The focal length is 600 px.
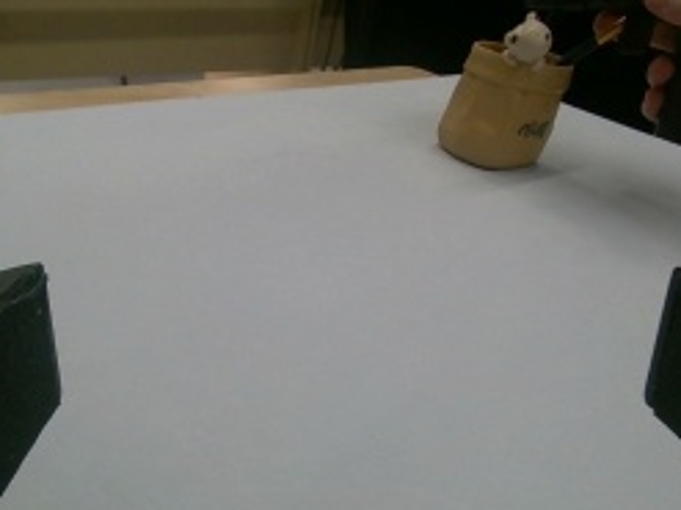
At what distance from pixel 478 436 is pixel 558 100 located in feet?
1.028

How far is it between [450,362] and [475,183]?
20.7 centimetres

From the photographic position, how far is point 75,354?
0.206 metres

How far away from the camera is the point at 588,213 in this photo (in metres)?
0.418

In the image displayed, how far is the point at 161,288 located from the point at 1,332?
0.594 feet

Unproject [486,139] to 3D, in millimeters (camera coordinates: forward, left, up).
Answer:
(441, -103, 82)

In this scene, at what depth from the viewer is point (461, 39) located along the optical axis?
1.413m

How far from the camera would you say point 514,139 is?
0.442m

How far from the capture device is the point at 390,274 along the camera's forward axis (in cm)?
29.9

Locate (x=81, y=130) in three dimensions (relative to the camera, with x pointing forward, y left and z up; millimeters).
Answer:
(379, 169, 81)

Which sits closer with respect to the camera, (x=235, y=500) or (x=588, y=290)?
(x=235, y=500)

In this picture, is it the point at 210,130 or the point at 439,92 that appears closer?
the point at 210,130

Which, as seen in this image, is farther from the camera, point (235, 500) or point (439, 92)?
point (439, 92)

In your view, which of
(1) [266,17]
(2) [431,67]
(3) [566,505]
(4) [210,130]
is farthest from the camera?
(1) [266,17]

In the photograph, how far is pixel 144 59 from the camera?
1.682 m

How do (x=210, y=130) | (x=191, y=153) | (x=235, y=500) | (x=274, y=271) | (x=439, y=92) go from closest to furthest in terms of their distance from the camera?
(x=235, y=500) → (x=274, y=271) → (x=191, y=153) → (x=210, y=130) → (x=439, y=92)

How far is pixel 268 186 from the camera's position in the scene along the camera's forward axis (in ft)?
1.187

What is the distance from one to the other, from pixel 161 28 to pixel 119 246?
158.7 cm

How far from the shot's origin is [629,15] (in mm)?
425

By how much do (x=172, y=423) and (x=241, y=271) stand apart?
0.320ft

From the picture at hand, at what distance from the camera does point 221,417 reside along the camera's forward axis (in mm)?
196

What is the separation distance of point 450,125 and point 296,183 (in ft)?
0.479

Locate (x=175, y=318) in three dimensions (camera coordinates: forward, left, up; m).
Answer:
(0.236, 0.067, -0.026)
